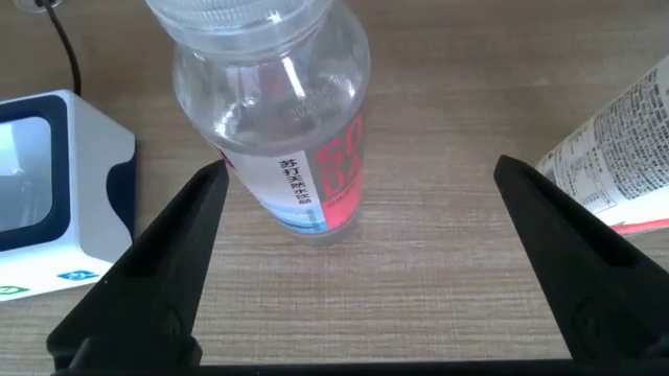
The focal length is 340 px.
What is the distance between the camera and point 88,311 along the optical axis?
2.61 inches

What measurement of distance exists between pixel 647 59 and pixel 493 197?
0.624ft

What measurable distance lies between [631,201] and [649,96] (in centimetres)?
4.9

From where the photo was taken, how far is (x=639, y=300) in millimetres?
67

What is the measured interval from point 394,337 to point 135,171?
223 mm

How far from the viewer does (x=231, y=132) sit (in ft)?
0.312

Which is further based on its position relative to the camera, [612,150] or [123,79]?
[123,79]

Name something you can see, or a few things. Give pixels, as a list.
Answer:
- upright water bottle [298,136]

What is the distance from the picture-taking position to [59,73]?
30.1 centimetres

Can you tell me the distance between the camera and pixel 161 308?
0.071 meters

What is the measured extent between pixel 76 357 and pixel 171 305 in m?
0.019

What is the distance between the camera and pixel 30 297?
0.753 ft

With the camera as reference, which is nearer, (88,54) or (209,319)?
(209,319)

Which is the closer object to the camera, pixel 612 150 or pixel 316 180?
pixel 316 180

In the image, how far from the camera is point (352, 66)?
9.4 centimetres

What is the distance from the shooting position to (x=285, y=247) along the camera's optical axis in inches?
9.29

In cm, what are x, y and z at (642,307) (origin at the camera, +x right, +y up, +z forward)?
(6.0, -2.3, 6.5)

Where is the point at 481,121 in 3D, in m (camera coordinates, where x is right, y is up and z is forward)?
(0.117, 0.052, 0.268)
